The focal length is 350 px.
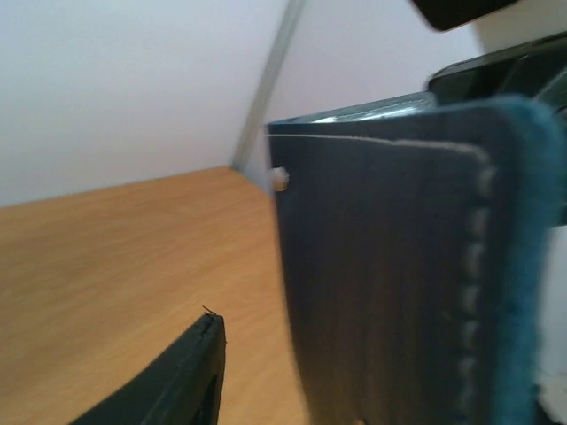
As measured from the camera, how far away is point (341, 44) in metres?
0.757

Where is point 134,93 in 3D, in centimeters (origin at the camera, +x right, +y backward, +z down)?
(-26.4, -62.1, -21.0)

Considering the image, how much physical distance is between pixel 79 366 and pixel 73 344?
3.0 centimetres

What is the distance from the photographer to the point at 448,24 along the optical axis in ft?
0.483

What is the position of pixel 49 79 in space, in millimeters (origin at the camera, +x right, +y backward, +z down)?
(-336, -498, -190)

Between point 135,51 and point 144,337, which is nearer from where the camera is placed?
point 144,337

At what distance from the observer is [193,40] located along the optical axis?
65.5 cm

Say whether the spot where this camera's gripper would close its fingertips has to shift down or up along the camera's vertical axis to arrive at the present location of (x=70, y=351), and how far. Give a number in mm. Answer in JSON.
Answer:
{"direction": "down", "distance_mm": 131}

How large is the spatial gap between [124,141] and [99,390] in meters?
0.447

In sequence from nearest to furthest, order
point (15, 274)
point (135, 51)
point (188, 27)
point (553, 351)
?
1. point (15, 274)
2. point (135, 51)
3. point (188, 27)
4. point (553, 351)

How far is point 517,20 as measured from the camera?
5.63 inches

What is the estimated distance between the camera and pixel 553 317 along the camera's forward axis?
66.9 centimetres

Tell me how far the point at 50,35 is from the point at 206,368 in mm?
565

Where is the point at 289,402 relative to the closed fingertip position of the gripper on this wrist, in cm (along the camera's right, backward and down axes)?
(1.1, -35.3, 21.7)

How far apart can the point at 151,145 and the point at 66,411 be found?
503 millimetres

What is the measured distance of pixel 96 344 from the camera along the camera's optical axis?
41.7 cm

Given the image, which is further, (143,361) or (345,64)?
(345,64)

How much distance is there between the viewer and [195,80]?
713 mm

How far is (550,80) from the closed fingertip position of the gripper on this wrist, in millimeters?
118

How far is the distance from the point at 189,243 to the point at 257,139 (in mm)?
403

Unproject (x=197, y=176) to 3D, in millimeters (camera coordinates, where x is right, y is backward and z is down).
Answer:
(-206, -855, -82)

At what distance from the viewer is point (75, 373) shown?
38.2 cm

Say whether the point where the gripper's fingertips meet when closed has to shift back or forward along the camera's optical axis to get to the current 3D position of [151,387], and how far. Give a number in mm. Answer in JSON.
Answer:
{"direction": "back", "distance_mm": 38}

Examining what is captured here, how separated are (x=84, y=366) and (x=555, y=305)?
2.625 ft

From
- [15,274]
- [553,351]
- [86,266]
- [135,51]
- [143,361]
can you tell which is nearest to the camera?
[143,361]

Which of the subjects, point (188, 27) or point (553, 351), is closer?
point (188, 27)

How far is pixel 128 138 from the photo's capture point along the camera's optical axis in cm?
66.5
